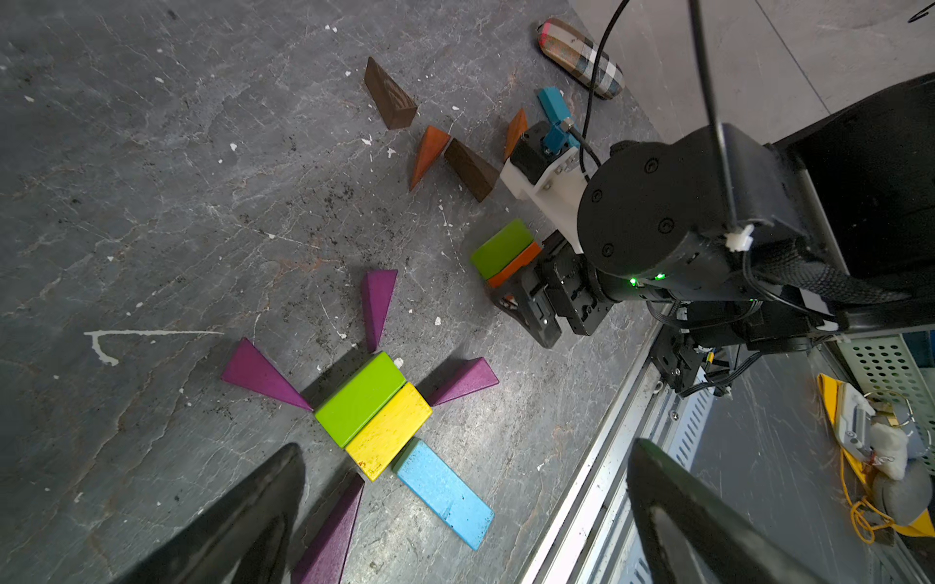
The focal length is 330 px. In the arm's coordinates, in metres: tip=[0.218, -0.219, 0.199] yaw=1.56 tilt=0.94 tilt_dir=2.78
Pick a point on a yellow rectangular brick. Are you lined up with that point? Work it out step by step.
Yellow rectangular brick: pixel (375, 447)
Going straight down, the gripper lands at: (371, 439)
Gap right in the image ≈ 0.003 m
Gap up in the image ≈ -0.004 m
Image right, in the arm's axes = (cos(yaw), sin(yaw)) = (cos(1.56), sin(1.56)) = (0.011, 1.000)
Image up, in the arm's axes = (-sin(yaw), cos(yaw)) = (-1.000, 0.011)
Move = gap right · image right + gap up · image up = 0.003 · (0.011, 1.000) + (-0.004) · (-1.000, 0.011) = (0.004, 0.003) m
Goal = tip + move = (0.218, -0.219) + (0.004, 0.003) = (0.222, -0.216) m
Distance to move = √(0.004² + 0.003²) = 0.005 m
Lined up (within 0.02 m)? 0.005 < 0.02, so yes
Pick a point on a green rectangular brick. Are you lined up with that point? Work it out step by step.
Green rectangular brick: pixel (375, 384)
Going straight down, the gripper lands at: (371, 439)
Gap right in the image ≈ -0.001 m
Gap up in the image ≈ 0.035 m
Image right, in the arm's axes = (cos(yaw), sin(yaw)) = (cos(1.56), sin(1.56)) = (0.011, 1.000)
Image up, in the arm's axes = (-sin(yaw), cos(yaw)) = (-1.000, 0.011)
Move = gap right · image right + gap up · image up = -0.001 · (0.011, 1.000) + 0.035 · (-1.000, 0.011) = (-0.035, -0.001) m
Goal = tip + move = (0.218, -0.219) + (-0.035, -0.001) = (0.183, -0.220) m
Distance to move = √((-0.035)² + (-0.001)²) = 0.035 m
Lined up (within 0.02 m)? 0.035 ≥ 0.02, so no
